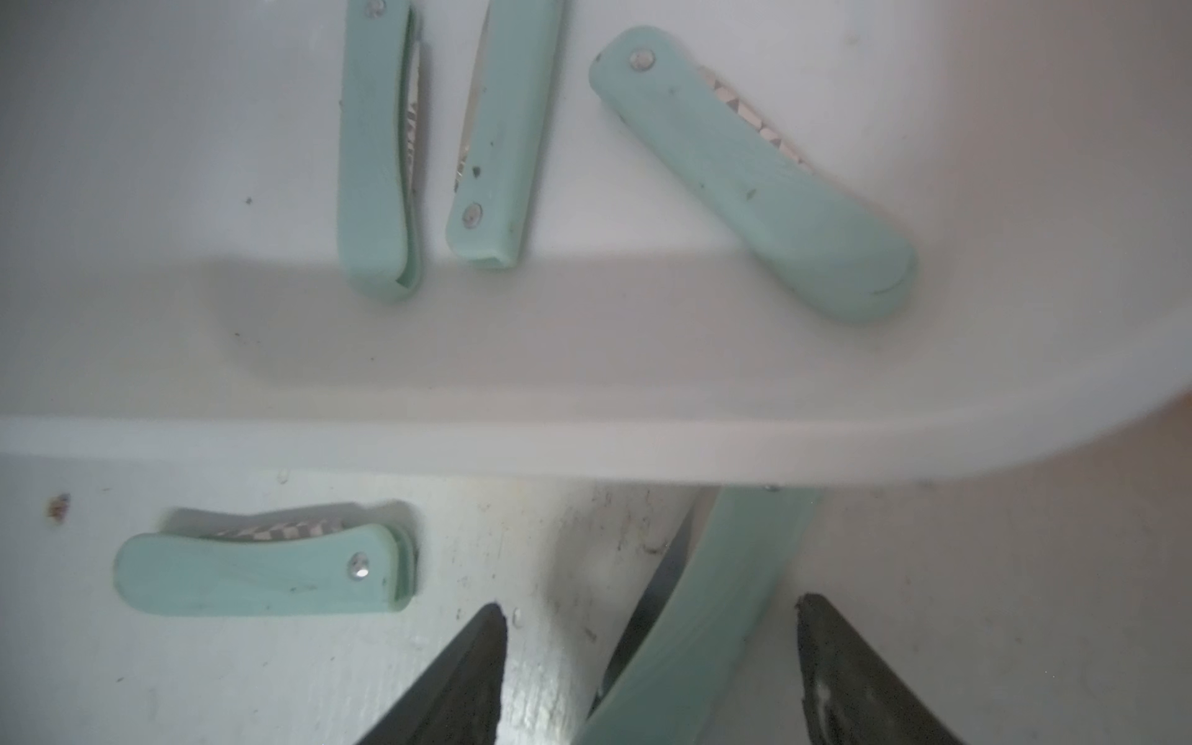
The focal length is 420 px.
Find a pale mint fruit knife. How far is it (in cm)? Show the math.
Pixel: (817, 236)
Edges: (601, 51), (899, 307)
Apparent size = √((899 − 601)² + (307 − 51)²) = 393 px
Actual size ≈ 9.8 cm
Distance from the camera = focal length × actual size / apparent size = 420 × 9.8 / 393 = 10.5 cm
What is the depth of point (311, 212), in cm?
13.5
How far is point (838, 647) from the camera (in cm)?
7.4
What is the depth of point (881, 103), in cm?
10.5
